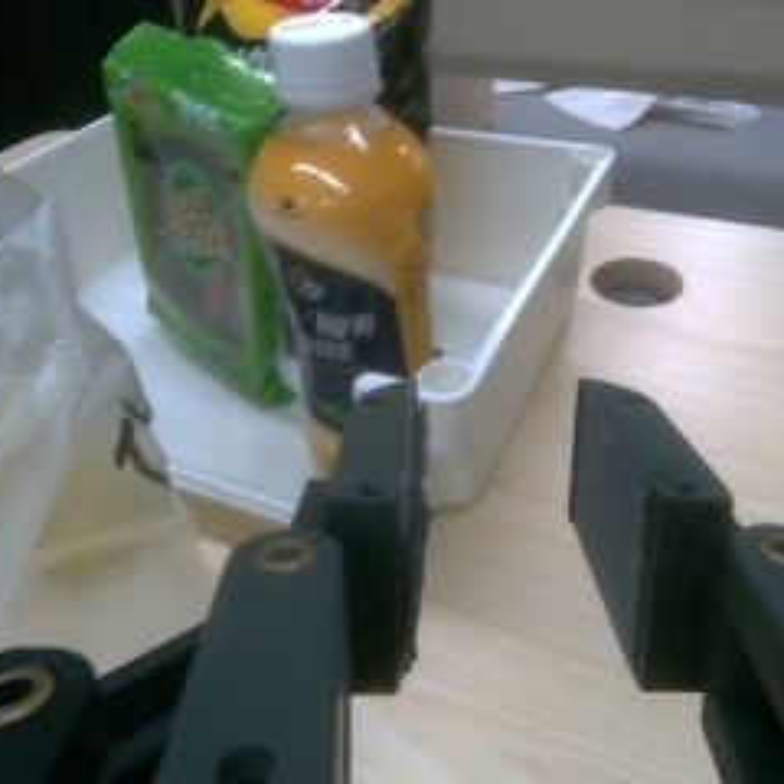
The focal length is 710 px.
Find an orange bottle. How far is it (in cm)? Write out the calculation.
Position in the image: (341, 187)
Edges: (271, 251), (429, 210)
Size in the image = sqrt((429 - 271)**2 + (251 - 210)**2) = 163 px
Real size ~ 5.0 cm
Depth = focal length * real size / size in the image = 710 * 5.0 / 163 = 21.8 cm
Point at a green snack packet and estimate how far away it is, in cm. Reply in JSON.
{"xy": [191, 96], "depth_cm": 27.4}
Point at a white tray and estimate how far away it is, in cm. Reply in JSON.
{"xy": [524, 187], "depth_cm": 35.9}
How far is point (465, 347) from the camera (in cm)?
35.8
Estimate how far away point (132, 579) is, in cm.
20.3
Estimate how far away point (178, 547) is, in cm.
22.4
